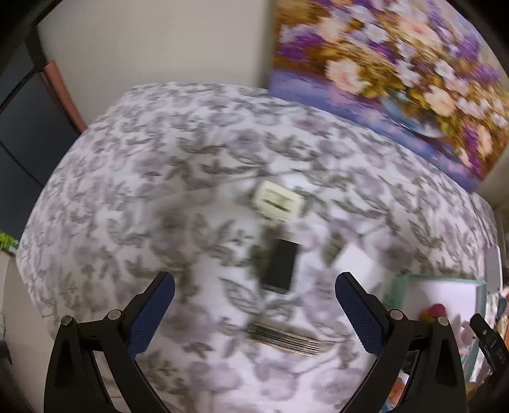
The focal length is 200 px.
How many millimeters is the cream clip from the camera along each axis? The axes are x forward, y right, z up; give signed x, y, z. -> (231, 30, 19)
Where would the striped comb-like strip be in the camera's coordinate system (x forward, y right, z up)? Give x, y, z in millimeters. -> (174, 31, -126)
